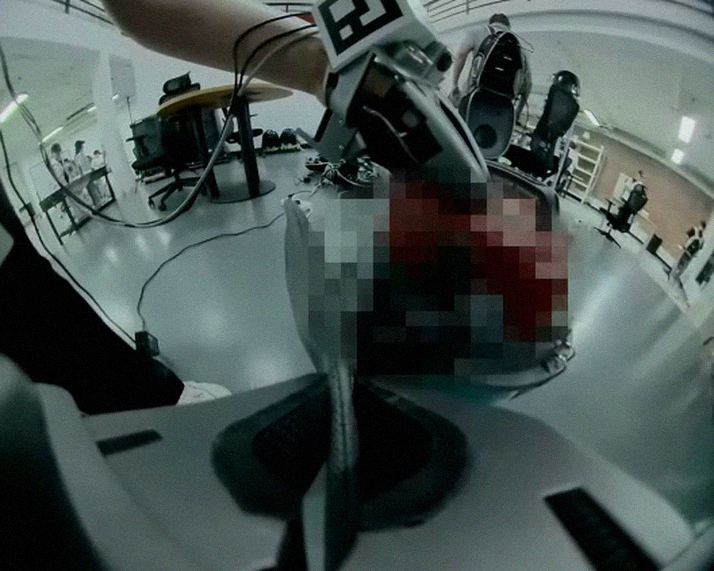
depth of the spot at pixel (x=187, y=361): 45.9 centimeters
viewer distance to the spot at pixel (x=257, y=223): 105.5 centimeters
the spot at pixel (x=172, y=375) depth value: 32.5 centimeters
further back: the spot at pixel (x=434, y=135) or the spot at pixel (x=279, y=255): The spot at pixel (x=279, y=255)
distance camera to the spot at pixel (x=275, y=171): 197.9 centimeters
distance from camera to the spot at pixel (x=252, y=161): 126.9 centimeters
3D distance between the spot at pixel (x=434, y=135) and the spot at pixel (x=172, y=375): 58.0 centimeters
